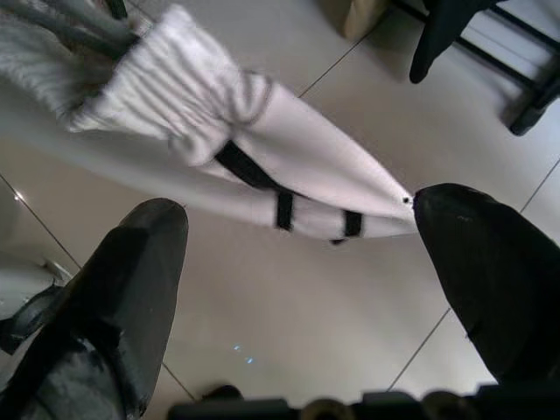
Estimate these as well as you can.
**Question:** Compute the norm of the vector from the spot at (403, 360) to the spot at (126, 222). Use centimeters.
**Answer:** 66.8 centimeters

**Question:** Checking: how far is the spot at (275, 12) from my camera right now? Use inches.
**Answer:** The camera is 36.0 inches from the spot at (275, 12).

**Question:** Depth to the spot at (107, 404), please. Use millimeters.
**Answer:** The camera is 62 millimeters from the spot at (107, 404).

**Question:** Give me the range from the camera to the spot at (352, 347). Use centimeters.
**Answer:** That's 64.4 centimeters.

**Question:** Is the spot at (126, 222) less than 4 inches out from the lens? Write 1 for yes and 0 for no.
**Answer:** 1

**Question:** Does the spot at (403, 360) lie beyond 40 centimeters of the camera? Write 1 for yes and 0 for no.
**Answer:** 1

